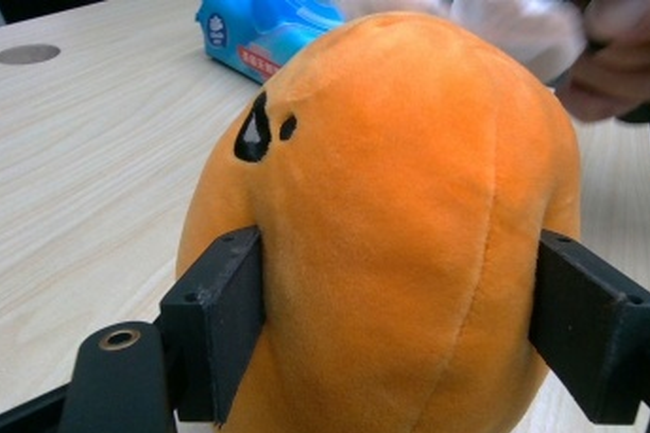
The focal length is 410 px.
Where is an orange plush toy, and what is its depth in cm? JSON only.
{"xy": [393, 161], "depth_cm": 7.3}
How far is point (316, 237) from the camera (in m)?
0.077
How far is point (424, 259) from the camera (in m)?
0.072
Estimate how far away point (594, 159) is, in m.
0.296
